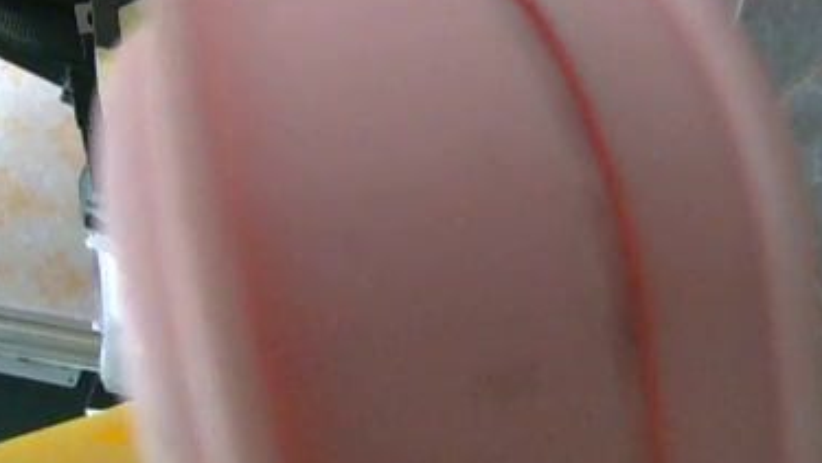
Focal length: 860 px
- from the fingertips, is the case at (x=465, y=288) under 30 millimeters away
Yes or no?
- no
